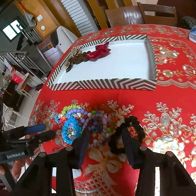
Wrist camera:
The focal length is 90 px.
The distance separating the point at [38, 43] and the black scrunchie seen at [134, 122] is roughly 388.1 centimeters.
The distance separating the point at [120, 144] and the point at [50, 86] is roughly 27.5 centimeters.
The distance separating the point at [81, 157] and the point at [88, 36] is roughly 65.9 centimeters.
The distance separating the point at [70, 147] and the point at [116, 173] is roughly 10.8 centimeters.
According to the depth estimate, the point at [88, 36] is 52.9 centimeters from the camera.
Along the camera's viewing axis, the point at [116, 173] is 11.8 centimeters out.
